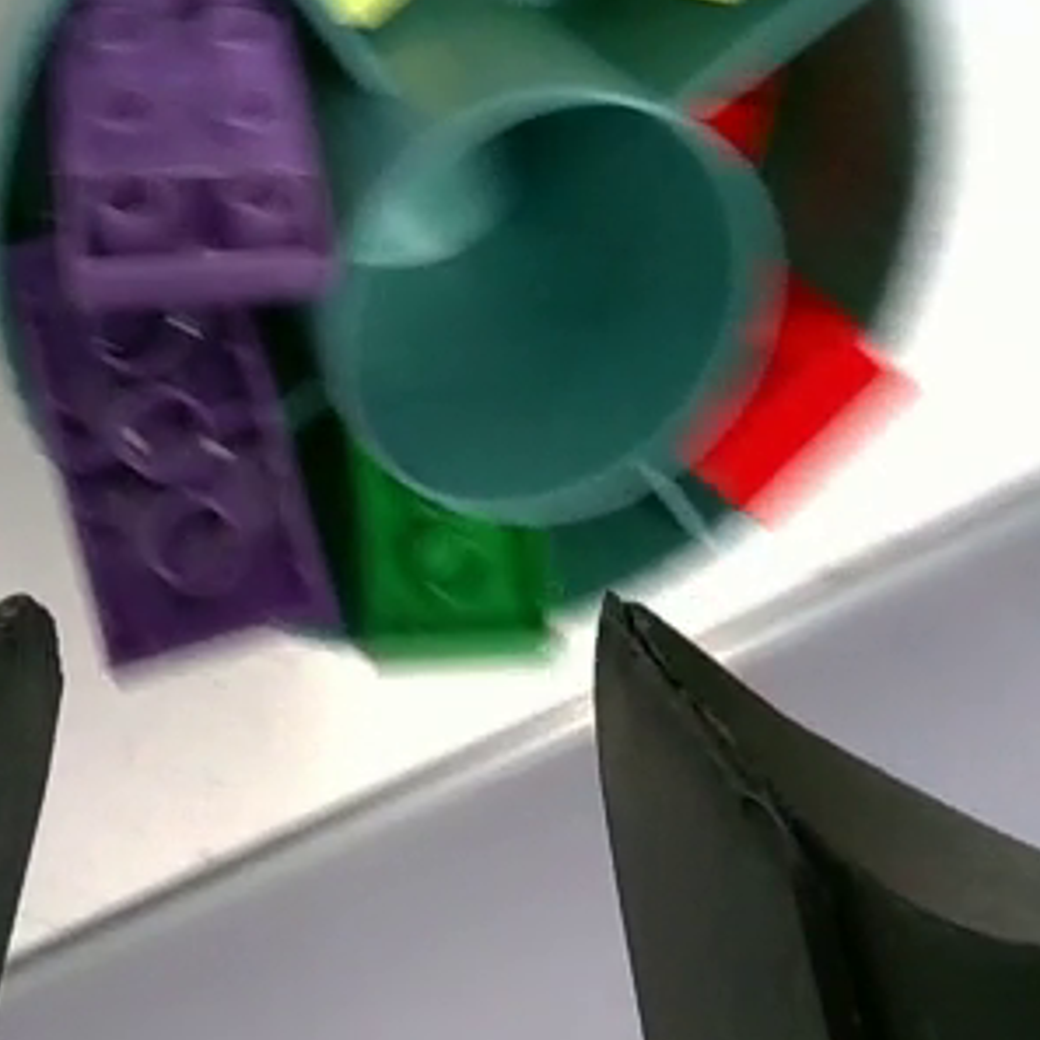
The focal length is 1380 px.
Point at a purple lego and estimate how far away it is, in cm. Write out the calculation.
Pixel: (190, 194)
Opposite edges: (55, 131), (310, 119)
Size in the image = √((310 − 55)² + (131 − 119)²) = 255 px
Physical size ≈ 3.3 cm
Distance from the camera = focal length × physical size / size in the image = 1380 × 3.3 / 255 = 17.9 cm
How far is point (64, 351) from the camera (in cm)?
19.1
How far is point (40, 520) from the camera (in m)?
0.32
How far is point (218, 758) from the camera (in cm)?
37.1
